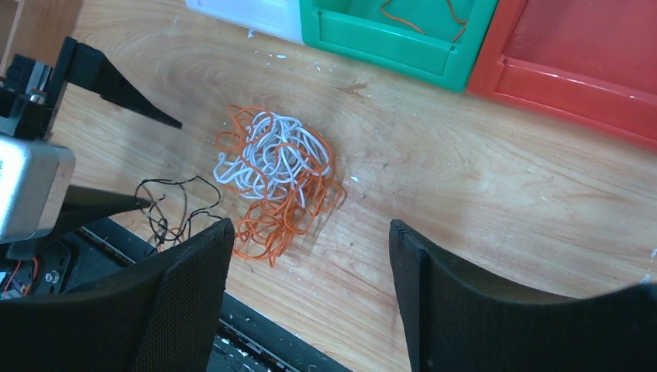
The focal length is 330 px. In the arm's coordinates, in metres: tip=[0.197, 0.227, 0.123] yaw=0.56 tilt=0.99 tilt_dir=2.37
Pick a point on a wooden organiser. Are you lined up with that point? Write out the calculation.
Wooden organiser: pixel (37, 21)
Spot straight below the gripper: (368, 221)
Gap right in the image ≈ -0.352 m
Gap up in the image ≈ 0.211 m
Image right, in the arm's axes = (cos(yaw), sin(yaw)) = (cos(0.56), sin(0.56)) = (0.847, 0.531)
Image up, in the arm's axes = (-sin(yaw), cos(yaw)) = (-0.531, 0.847)
Move = gap right × image right + gap up × image up = -0.352 × (0.847, 0.531) + 0.211 × (-0.531, 0.847) = (-0.410, -0.008) m
New position = tip + move = (0.197, 0.227) + (-0.410, -0.008) = (-0.213, 0.219) m
Distance to move = √((-0.410)² + (-0.008)²) = 0.410 m
Lined up (within 0.02 m)? 0.410 ≥ 0.02, so no
